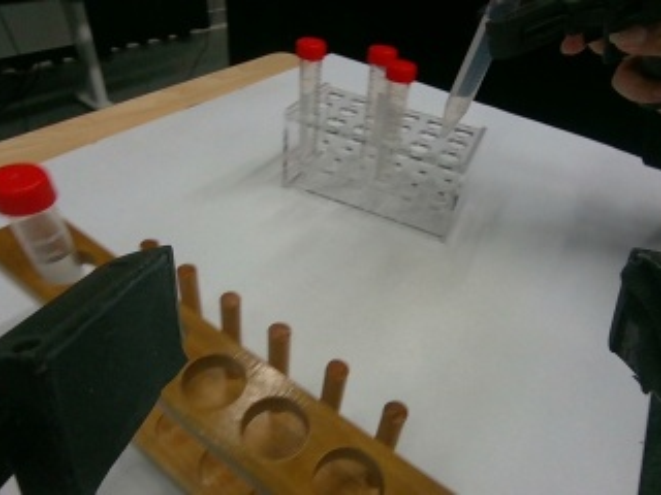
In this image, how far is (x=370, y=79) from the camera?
35.2cm

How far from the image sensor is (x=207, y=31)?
260.6 cm

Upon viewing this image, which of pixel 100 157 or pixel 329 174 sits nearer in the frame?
pixel 329 174

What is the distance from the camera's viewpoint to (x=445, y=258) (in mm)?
356

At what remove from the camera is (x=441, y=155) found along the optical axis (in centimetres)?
34.6

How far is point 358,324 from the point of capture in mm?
299

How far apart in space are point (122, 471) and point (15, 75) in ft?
7.583

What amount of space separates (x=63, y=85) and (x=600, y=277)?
218.9 centimetres

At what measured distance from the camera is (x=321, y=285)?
32.4cm

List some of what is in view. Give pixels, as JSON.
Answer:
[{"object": "clear rack", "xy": [383, 155]}]

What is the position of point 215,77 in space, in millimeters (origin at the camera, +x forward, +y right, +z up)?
(643, -161, 241)

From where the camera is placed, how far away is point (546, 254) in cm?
36.7

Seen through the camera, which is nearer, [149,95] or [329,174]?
[329,174]

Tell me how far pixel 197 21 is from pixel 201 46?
219 millimetres

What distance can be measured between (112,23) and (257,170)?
2.223 m

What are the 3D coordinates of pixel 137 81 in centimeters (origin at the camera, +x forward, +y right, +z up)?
(203.7, -85.7, 74.1)

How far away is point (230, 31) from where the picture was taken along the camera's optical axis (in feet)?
5.017

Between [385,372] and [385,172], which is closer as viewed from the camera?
[385,372]
